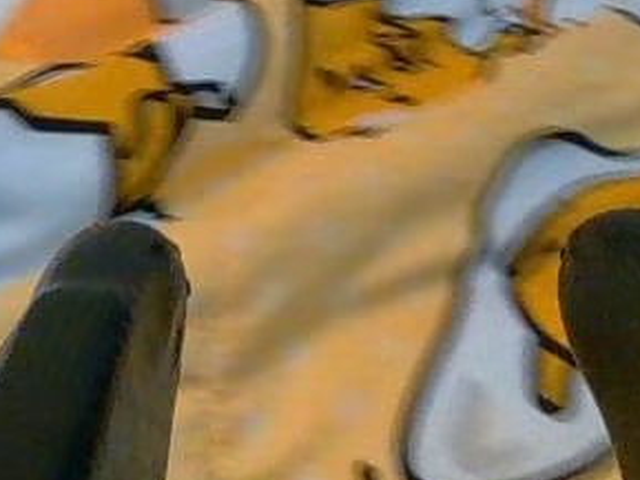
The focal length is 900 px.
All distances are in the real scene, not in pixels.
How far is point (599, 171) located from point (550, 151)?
25 mm

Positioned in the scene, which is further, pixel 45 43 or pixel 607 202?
pixel 45 43

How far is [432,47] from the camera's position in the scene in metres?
0.508

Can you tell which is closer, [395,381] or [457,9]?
[395,381]

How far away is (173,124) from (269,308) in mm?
92

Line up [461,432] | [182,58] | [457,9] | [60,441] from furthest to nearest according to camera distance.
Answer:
[457,9] → [182,58] → [461,432] → [60,441]

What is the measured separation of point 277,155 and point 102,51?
0.142m

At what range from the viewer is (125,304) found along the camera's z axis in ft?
0.254

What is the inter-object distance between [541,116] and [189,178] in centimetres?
17.4

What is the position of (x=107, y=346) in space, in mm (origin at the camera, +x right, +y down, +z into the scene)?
(-17, 9, 71)

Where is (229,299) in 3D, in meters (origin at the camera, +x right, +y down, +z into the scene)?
(-0.033, 0.022, 0.317)

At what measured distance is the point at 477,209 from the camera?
37.2 cm

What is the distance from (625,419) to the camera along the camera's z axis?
0.307 feet

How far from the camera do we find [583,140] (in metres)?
0.422

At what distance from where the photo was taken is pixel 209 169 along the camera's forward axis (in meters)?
0.368

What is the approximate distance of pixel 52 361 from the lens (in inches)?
2.73

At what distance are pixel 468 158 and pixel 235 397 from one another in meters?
0.151

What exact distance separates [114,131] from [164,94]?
0.033 meters

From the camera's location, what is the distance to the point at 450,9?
0.547 metres

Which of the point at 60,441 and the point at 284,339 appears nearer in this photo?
the point at 60,441

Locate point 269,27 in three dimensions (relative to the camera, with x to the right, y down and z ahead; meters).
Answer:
(-0.026, -0.101, 0.426)

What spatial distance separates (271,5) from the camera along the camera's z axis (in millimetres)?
433

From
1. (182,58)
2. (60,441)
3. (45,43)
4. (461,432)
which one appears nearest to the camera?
(60,441)
